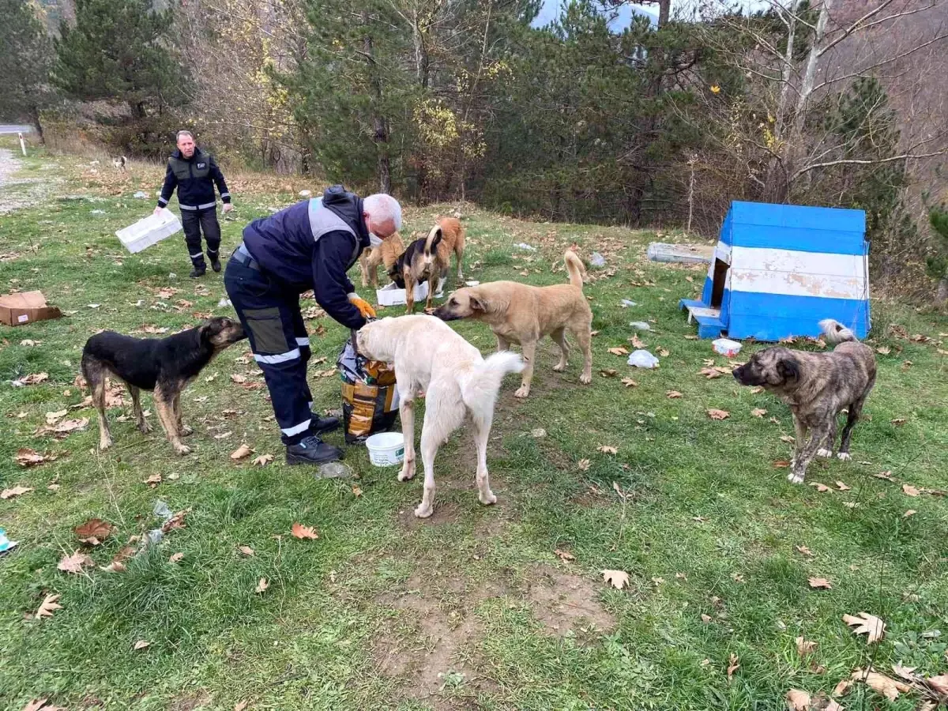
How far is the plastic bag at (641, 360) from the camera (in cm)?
649.2
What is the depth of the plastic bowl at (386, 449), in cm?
433.2
